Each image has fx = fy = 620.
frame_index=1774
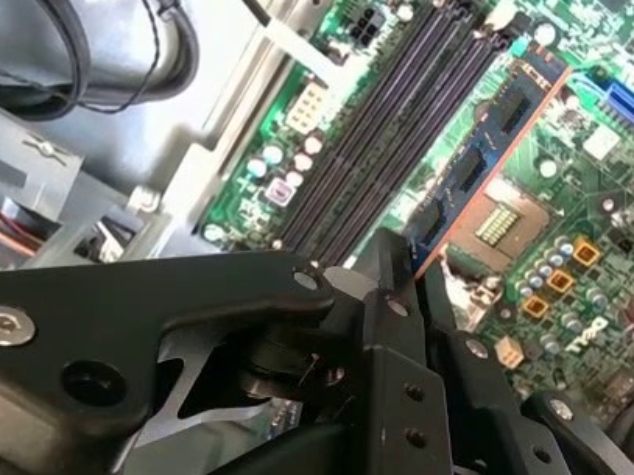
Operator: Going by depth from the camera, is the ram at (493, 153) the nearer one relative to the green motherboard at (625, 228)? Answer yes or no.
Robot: Yes
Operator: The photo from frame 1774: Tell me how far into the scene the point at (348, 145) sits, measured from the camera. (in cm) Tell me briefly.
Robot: About 27.6 cm.
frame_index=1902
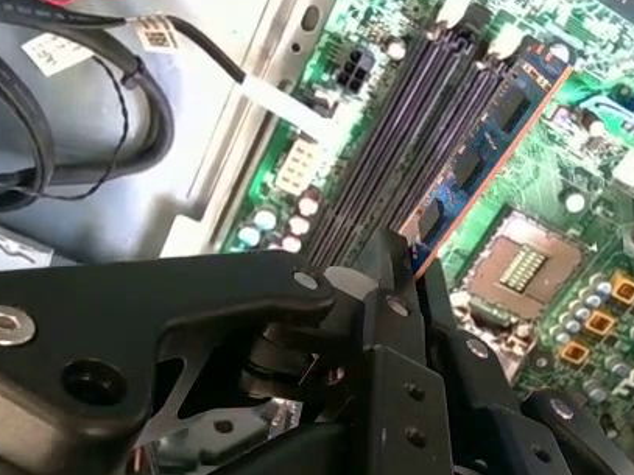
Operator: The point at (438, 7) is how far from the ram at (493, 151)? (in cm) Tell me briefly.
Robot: 11.0 cm or so.
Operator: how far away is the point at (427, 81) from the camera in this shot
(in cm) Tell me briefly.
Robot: I'd say 22.5 cm.
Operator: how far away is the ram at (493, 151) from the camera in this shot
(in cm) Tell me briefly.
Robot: The camera is 13.0 cm from the ram at (493, 151).
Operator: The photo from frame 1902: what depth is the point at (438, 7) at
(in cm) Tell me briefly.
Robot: 22.0 cm or so.
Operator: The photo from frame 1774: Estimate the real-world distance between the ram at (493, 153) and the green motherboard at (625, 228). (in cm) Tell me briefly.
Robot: Estimated: 19.2 cm.
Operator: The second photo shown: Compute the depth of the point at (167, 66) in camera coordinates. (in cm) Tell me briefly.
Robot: Around 24.9 cm.
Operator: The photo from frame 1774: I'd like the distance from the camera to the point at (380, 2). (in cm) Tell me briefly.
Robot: I'd say 25.5 cm.
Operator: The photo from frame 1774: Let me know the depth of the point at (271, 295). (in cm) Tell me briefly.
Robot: Roughly 10.2 cm.
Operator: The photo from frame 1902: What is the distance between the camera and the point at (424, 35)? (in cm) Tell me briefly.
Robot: It's about 21.9 cm away.
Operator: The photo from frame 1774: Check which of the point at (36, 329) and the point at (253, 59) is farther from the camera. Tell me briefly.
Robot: Farther: the point at (253, 59)
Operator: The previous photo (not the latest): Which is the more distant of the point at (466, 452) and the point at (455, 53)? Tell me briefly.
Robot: The farther one is the point at (455, 53).
